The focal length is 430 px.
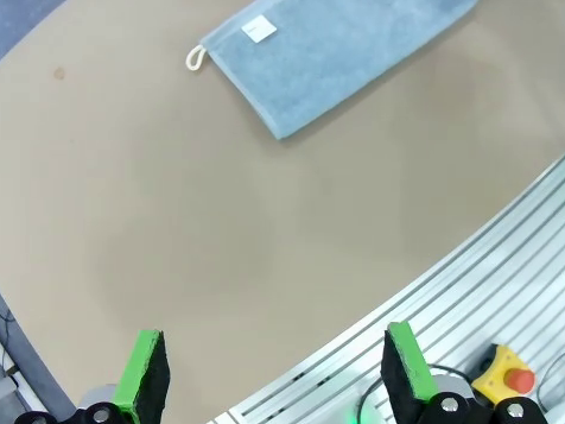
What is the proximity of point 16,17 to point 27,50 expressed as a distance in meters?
1.316

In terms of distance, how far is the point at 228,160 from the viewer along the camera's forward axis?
51.0 cm

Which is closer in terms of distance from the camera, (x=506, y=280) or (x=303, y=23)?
(x=303, y=23)

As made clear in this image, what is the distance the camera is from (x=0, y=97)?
523 mm

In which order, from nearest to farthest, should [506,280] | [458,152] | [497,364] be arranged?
[458,152] → [497,364] → [506,280]

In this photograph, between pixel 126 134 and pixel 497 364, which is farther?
pixel 497 364

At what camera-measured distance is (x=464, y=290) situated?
0.632 meters

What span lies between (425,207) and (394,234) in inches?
2.00

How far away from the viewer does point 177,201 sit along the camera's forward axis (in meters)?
0.510

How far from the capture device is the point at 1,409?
1.424 meters

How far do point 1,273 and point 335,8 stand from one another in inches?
22.70

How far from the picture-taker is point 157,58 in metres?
0.516

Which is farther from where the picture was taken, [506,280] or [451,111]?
[506,280]

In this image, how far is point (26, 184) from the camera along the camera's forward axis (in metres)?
0.517

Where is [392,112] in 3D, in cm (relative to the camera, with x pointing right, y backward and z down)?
(13.3, -50.5, -12.1)

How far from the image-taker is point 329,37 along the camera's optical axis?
0.509 meters

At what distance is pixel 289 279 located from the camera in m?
0.504

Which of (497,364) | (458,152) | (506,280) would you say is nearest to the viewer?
(458,152)

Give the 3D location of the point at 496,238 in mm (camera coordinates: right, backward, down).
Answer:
(342, -632, 40)

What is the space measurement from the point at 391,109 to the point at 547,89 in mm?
236

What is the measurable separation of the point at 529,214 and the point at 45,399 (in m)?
1.703

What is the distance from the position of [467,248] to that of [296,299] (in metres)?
0.306

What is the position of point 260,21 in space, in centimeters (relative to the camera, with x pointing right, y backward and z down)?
(-2.7, -51.2, -24.1)
